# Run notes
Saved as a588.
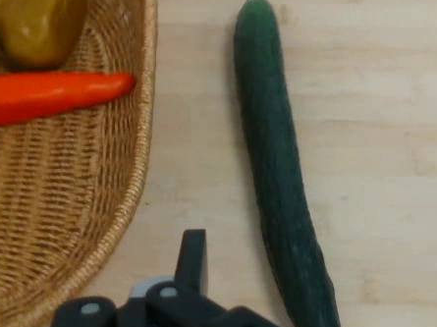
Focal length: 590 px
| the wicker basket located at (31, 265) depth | 400 mm |
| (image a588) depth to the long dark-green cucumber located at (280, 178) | 401 mm |
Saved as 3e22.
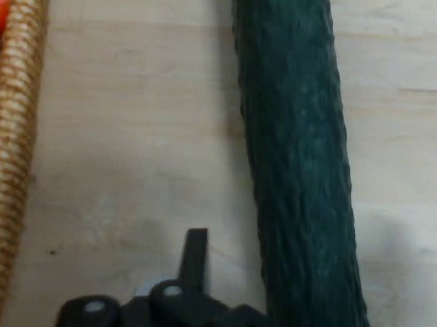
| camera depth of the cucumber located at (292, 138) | 205 mm |
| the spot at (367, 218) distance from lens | 232 mm |
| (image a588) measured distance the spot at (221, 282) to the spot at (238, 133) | 120 mm |
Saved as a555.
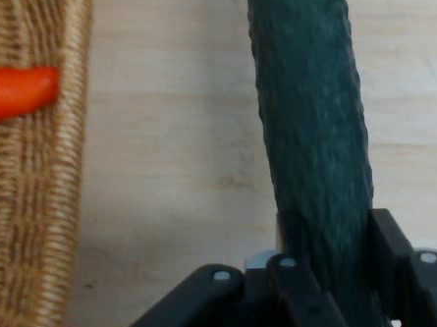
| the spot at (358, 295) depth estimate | 181 mm |
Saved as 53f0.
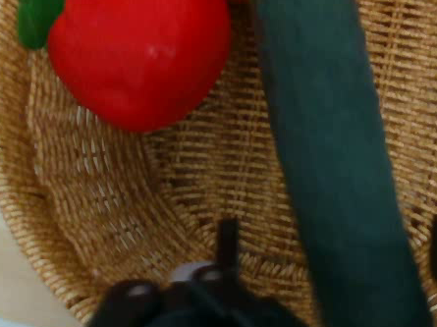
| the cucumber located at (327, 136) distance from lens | 183 mm |
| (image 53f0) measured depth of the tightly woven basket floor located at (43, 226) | 250 mm |
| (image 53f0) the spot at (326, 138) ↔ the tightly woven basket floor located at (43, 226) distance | 130 mm |
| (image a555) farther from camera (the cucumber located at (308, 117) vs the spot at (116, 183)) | The spot at (116, 183) |
